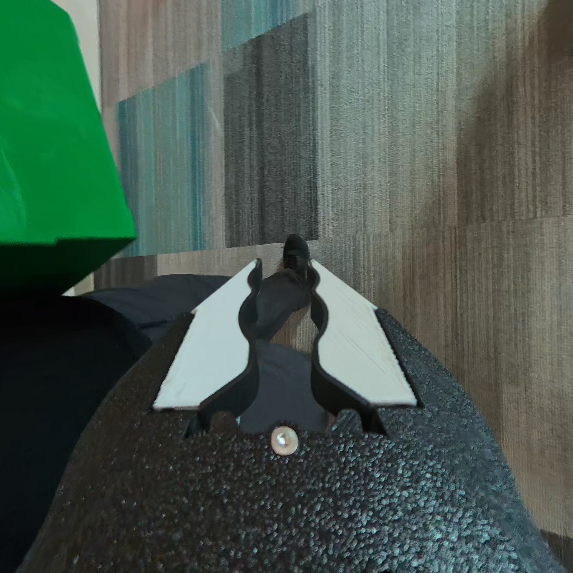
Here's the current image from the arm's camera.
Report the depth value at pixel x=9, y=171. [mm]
134 millimetres
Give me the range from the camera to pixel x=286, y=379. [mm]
327 millimetres
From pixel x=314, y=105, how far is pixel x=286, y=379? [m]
1.075 metres
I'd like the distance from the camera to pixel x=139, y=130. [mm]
1368 millimetres
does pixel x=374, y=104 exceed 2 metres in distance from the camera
No
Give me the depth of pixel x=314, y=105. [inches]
38.1 inches
